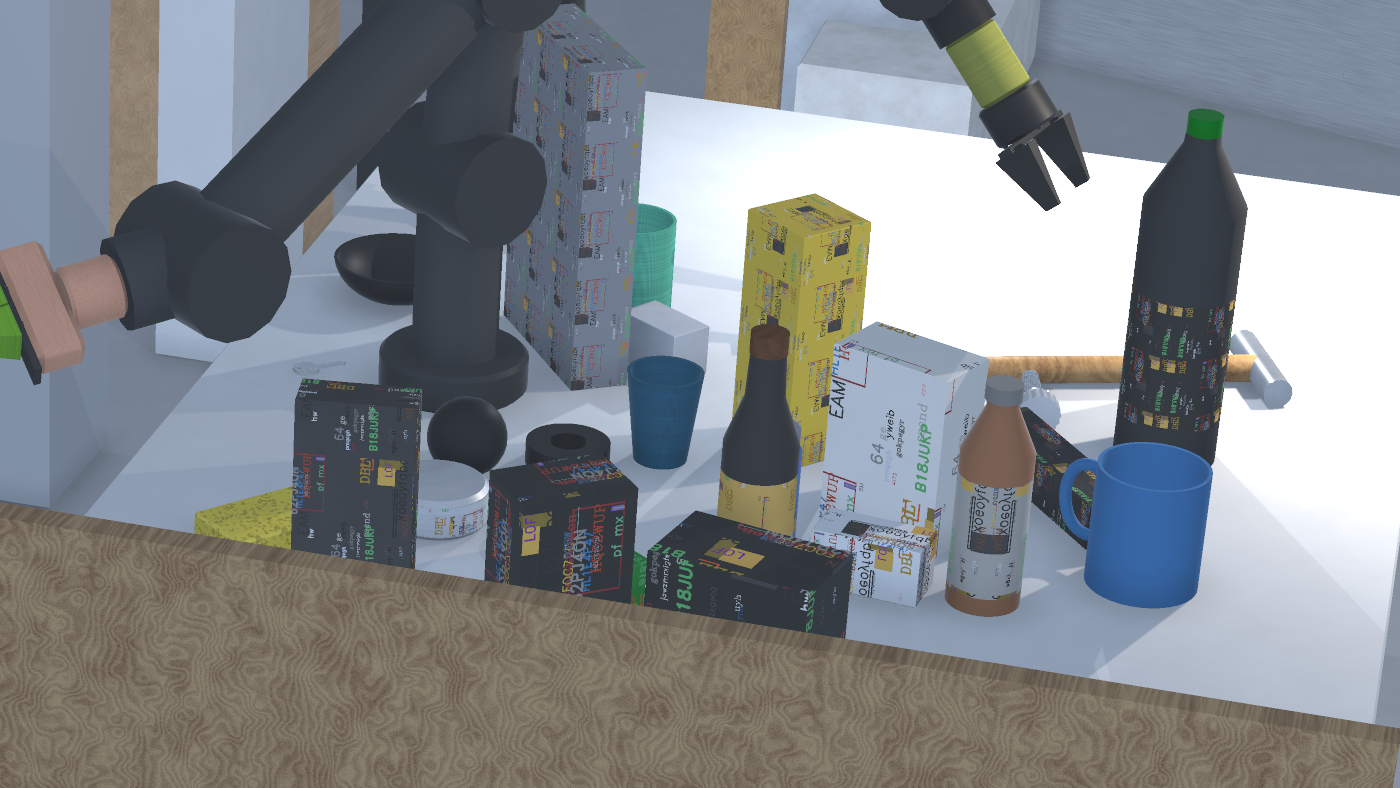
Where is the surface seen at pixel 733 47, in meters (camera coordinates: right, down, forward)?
(0.048, -0.499, 5.777)

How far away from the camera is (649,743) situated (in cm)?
241.5

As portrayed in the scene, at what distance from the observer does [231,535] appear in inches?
123.36

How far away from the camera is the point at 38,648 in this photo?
8.145 ft

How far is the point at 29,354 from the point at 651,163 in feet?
3.436

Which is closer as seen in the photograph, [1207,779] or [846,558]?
[1207,779]

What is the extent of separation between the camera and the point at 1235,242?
334.5 centimetres

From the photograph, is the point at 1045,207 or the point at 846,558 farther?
the point at 1045,207

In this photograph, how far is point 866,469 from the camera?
324.4 cm

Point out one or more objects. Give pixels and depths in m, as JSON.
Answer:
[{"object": "box", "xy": [881, 554], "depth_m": 3.153}]

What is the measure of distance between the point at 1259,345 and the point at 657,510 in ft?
2.128

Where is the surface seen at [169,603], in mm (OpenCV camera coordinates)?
(-324, 128, 2449)

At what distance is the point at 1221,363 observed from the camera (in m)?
3.393

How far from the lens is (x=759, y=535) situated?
10.011ft

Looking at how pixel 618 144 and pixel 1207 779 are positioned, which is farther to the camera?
pixel 618 144

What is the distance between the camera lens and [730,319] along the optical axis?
12.005ft

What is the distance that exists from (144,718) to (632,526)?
1.831 ft

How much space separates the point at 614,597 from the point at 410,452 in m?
0.206
